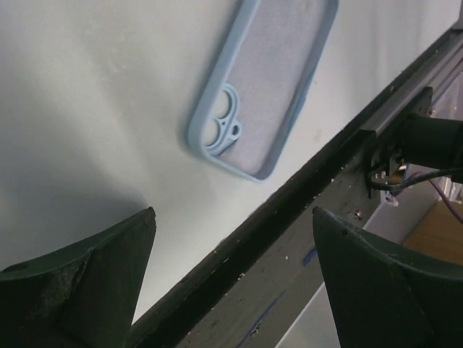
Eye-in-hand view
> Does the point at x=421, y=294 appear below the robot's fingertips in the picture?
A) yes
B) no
A) yes
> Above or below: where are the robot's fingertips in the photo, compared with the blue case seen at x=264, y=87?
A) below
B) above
A) below
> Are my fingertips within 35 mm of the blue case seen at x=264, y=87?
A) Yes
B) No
B) No
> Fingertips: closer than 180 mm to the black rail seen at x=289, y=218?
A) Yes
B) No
A) Yes
